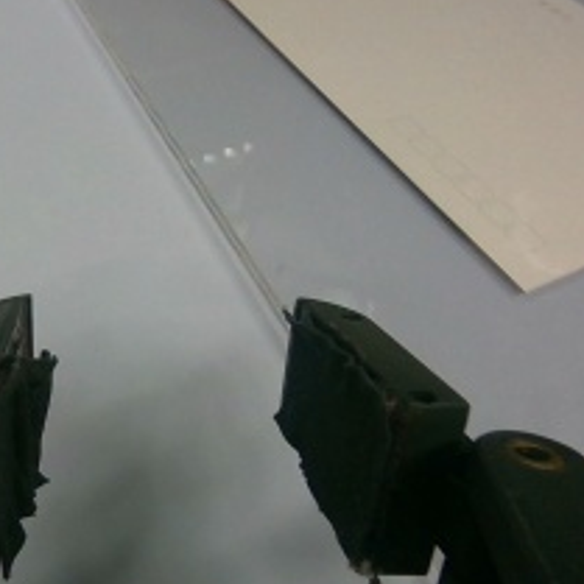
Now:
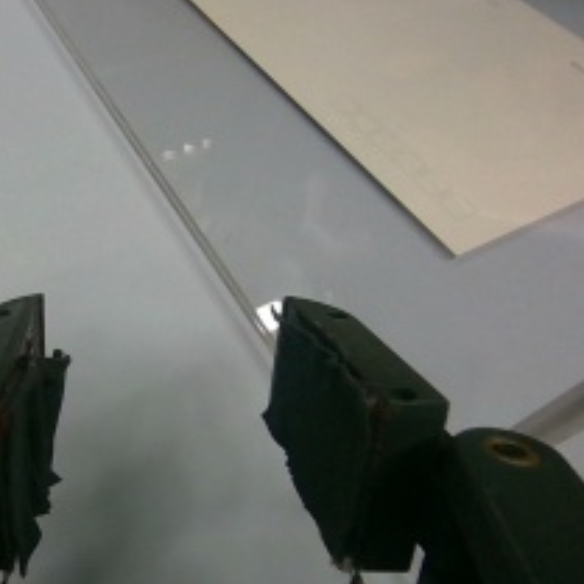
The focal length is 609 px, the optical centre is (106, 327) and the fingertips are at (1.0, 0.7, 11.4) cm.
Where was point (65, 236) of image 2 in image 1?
[90, 236]
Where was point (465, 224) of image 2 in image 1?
[533, 257]
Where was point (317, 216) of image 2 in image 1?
[367, 235]
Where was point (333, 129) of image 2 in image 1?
[387, 145]
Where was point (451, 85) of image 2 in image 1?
[518, 106]
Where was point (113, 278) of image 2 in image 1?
[138, 280]
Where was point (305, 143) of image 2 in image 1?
[356, 157]
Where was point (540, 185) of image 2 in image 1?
out of view
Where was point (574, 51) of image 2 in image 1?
out of view
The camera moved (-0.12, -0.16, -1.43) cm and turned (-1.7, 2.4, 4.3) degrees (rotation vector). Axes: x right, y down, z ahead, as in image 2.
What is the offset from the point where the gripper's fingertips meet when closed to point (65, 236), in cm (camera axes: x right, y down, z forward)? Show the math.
In image 1: (90, 236)
Lens distortion: small
Without the rotation = (90, 236) rotated by (1.7, -2.4, -4.3) degrees = (57, 220)
Shift in y = 220 - 236 = -16 px
Pixels from centre = 220 - 327 = -107 px
Depth = (focal length × move down - pixels from centre × move ahead) / shift = (609 × (-0.16) - (-107) × (-1.43)) / (-16) = (-97.44 - 153.01) / (-16) = -250.45 / (-16) = 15.7 cm
Right of the camera = (x - centre x) × depth / focal length = (65 - 106) × 15.7 / 609 = -1.1 cm
Down from the camera = (y - centre y) × depth / focal length = (236 - 327) × 15.7 / 609 = -2.3 cm
Offset = (right, down, depth) - fingertips = (-1.1, -2.3, 15.7) - (1.0, 0.7, 11.4) = (-2.1, -3.0, 4.3) cm
Between the fingers? no
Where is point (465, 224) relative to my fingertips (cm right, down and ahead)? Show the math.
In image 1: (533, 257)
Lens distortion: small
Without the rotation = (533, 257) rotated by (1.7, -2.4, -4.3) degrees = (491, 211)
Shift in x = 491 - 465 = 26 px
Pixels from centre = 491 - 106 = 385 px
Depth = (focal length × move right - pixels from centre × move ahead) / shift = (609 × (-0.12) - 385 × (-1.43)) / 26 = (-73.08 - (-550.55)) / 26 = 477.47 / 26 = 18.4 cm
Right of the camera ≈ 11.0 cm
Down from the camera ≈ -3.1 cm
Offset = (right, down, depth) - fingertips = (11.0, -3.1, 18.4) - (1.0, 0.7, 11.4) = (10.0, -3.8, 7.0) cm
Between the fingers? no
